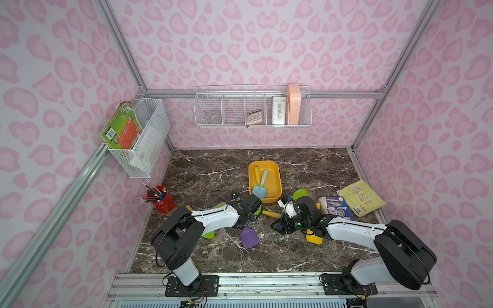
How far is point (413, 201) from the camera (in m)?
0.838
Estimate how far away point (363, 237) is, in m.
0.514
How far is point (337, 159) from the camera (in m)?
1.177
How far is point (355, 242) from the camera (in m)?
0.556
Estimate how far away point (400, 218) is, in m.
0.906
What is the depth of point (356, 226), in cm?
55.2
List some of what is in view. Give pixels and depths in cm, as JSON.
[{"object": "white box on shelf", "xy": [279, 103], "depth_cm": 93.6}, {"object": "small calculator on shelf", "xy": [255, 117], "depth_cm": 96.0}, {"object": "pink box on shelf", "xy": [294, 96], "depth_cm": 82.7}, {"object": "red pen cup", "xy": [164, 202], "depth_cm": 88.3}, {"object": "yellow-green paper booklet", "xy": [358, 195], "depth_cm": 100.5}]
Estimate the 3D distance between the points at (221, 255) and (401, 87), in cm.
111.4
